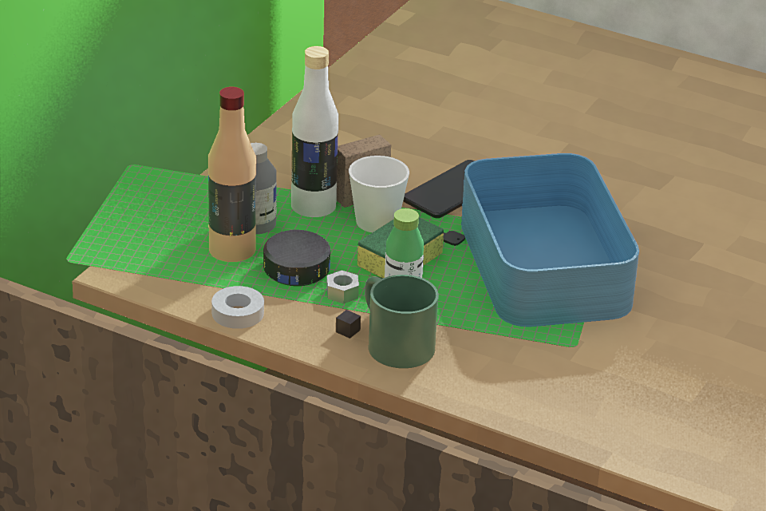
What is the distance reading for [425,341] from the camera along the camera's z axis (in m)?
2.591

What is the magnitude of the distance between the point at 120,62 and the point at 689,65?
0.852 meters

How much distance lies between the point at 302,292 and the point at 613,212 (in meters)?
0.410

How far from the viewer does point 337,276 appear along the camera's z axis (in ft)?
8.936

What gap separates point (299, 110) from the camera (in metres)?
2.799

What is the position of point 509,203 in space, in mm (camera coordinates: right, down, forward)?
(168, -70, 2892)

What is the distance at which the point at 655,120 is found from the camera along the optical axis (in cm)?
311.8

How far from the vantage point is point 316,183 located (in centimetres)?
284.1

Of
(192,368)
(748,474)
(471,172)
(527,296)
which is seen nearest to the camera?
(192,368)

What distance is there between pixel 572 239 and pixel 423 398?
40.1 centimetres

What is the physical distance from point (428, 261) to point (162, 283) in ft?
1.123

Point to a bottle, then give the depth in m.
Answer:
(314,140), 2.806 m

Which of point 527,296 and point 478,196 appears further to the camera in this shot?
point 478,196

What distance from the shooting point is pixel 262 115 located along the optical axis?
3.529 m

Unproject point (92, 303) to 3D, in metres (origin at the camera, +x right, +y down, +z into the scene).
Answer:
(-0.365, 0.060, 2.733)

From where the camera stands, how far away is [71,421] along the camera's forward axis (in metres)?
2.405

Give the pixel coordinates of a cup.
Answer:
(377, 190)

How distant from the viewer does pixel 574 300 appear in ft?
8.763

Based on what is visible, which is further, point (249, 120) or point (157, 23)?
point (249, 120)
